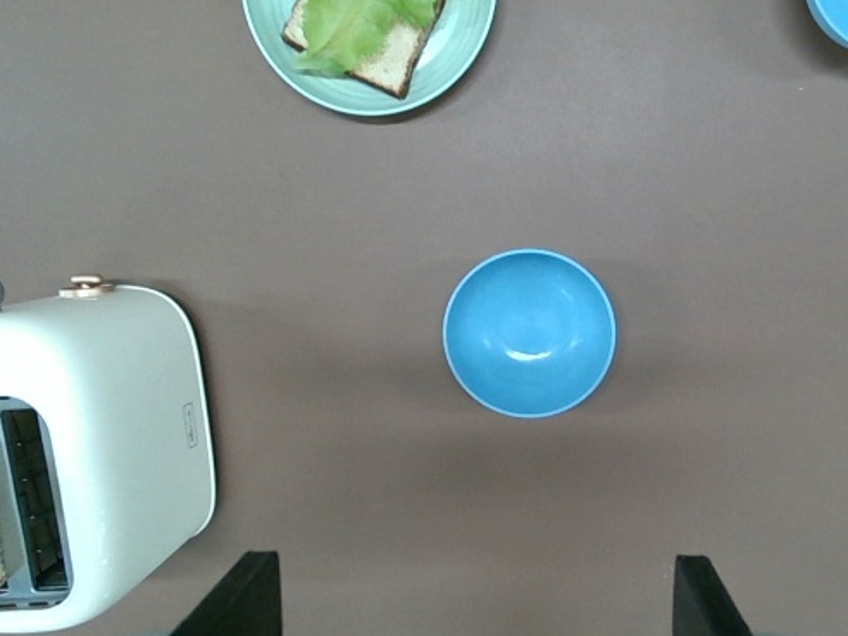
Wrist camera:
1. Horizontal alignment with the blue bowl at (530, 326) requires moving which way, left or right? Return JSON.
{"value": "right"}
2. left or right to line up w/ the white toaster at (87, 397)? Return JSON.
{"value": "left"}
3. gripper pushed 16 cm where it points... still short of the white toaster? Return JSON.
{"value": true}
